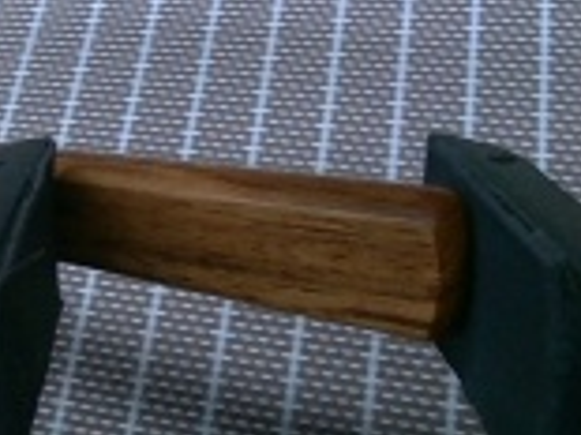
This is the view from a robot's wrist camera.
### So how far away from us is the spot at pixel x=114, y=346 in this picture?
Approx. 14.3cm

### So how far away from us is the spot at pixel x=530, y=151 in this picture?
Approx. 15.3cm

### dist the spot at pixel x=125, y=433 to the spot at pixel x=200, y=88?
Approx. 6.6cm

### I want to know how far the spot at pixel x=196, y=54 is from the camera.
Approx. 16.2cm

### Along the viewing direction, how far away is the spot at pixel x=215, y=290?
Approx. 9.4cm

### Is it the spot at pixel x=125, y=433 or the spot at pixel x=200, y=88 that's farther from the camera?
The spot at pixel x=200, y=88

